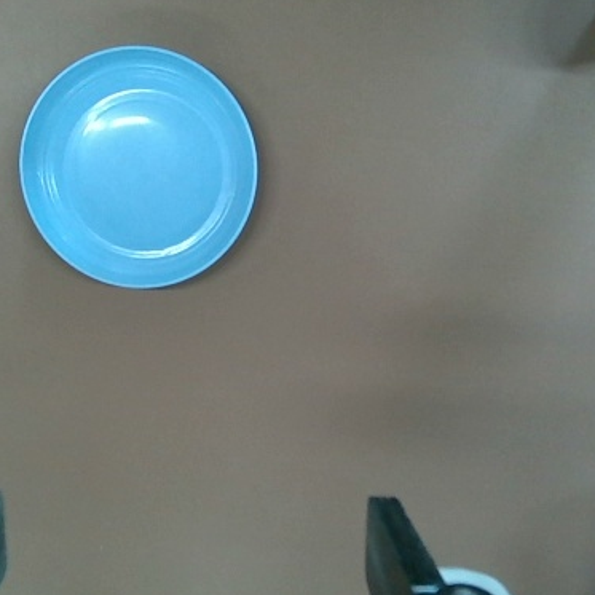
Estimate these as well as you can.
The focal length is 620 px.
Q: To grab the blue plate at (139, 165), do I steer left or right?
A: left
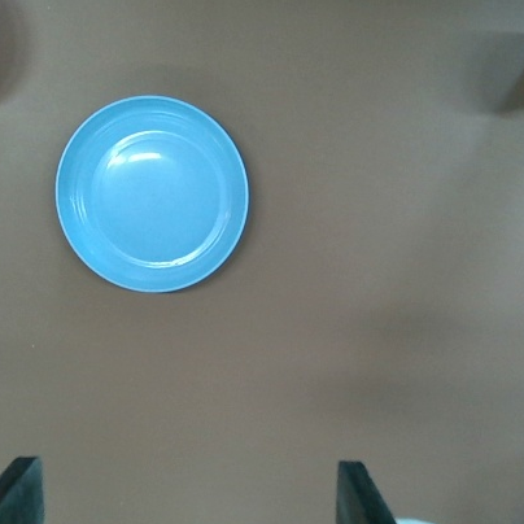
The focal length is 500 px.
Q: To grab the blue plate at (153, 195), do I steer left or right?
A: left
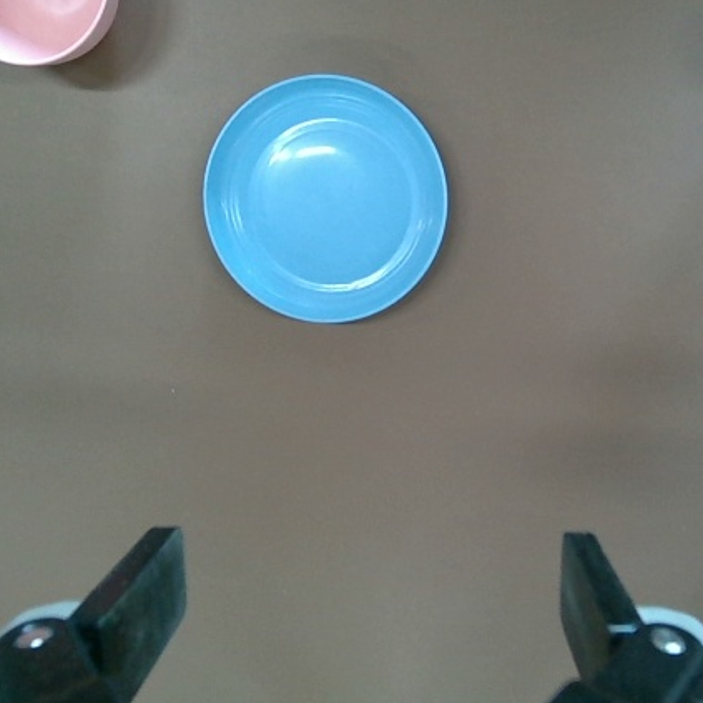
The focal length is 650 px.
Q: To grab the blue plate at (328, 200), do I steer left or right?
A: left
